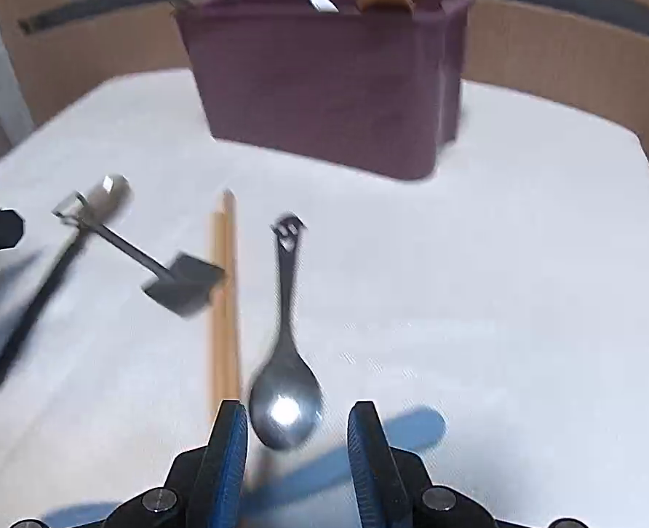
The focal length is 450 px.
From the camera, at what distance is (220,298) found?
209 millimetres

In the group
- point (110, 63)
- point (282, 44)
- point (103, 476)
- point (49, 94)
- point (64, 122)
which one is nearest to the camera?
point (103, 476)

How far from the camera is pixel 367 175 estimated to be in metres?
0.28

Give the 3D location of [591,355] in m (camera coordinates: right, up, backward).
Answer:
(0.119, -0.038, -0.171)

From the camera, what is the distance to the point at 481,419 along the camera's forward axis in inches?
6.14

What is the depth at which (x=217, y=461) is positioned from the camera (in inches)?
3.41

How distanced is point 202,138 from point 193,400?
0.23 m

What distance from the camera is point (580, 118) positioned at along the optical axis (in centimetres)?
33.2

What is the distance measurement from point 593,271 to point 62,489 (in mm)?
271

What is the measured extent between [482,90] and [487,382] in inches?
11.60

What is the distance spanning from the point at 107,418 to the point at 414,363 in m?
0.13

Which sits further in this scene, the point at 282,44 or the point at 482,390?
the point at 282,44

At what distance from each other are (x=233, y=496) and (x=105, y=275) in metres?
0.18

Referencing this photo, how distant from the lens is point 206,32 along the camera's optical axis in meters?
0.26

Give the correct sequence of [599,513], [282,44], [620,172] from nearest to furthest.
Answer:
[599,513], [282,44], [620,172]

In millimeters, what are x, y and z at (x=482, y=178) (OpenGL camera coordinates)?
(100, 55, -268)

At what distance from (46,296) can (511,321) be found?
0.804 feet

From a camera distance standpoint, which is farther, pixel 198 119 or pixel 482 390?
pixel 198 119

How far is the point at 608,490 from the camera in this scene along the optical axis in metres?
0.13

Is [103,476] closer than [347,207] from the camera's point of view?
Yes

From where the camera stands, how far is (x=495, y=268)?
21.3 cm

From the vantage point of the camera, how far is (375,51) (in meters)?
0.22

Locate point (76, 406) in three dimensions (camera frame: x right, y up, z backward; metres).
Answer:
(-0.109, -0.062, -0.169)
